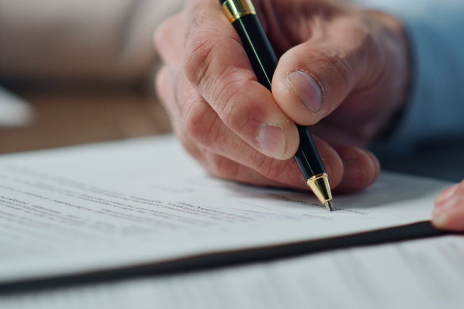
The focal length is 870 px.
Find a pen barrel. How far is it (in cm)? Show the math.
Pixel: (264, 77)
Edges: (242, 16), (317, 174)
Size in the image = sqrt((317 - 242)^2 + (174 - 16)^2) = 175 px
Real size ≈ 6.3 cm
Depth = focal length * real size / size in the image = 870 * 6.3 / 175 = 31.3 cm
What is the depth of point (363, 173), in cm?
32.6
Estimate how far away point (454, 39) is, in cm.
43.5
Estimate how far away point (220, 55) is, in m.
0.31
